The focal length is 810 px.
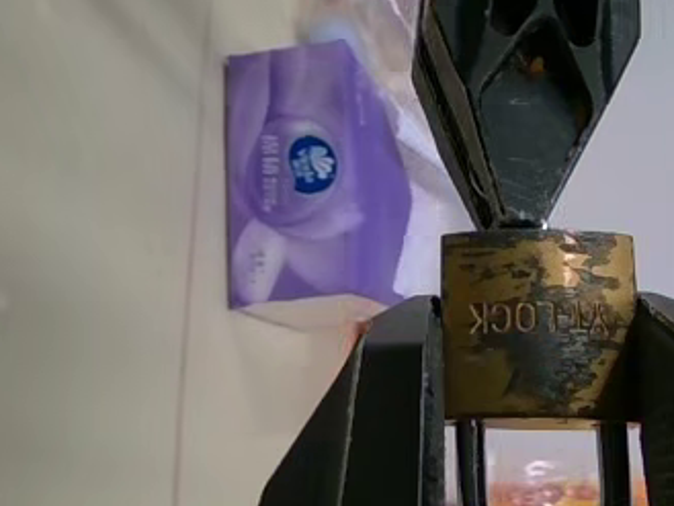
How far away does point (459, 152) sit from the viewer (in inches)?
4.20

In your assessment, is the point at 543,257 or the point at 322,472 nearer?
the point at 322,472

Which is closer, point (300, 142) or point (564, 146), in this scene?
point (564, 146)

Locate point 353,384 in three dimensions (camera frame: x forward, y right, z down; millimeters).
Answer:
(79, 2, 13)

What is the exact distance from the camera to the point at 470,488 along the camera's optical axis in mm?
96

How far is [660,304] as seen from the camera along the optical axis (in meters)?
0.09

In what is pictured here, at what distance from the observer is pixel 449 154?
10.8 cm

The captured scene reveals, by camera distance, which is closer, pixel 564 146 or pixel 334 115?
pixel 564 146

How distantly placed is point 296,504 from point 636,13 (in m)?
0.08

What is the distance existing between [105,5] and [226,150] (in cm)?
8.8

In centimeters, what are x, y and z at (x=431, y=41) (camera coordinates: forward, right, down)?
(10.7, 1.3, -2.8)

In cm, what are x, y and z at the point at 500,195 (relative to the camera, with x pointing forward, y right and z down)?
(10.3, 2.1, -0.7)

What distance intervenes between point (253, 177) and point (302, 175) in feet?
0.07

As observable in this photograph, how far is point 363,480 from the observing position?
6.7cm

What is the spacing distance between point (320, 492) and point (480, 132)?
2.15 inches

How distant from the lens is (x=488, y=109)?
103 mm

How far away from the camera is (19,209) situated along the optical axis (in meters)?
0.23

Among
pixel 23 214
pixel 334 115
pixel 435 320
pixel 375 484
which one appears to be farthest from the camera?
pixel 334 115

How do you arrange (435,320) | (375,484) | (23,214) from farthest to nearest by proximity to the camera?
(23,214) > (435,320) > (375,484)

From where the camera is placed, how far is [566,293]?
0.10 m

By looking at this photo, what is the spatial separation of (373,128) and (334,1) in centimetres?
13.5

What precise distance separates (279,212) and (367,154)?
4.4 centimetres

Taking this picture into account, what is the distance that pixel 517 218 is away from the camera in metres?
0.10
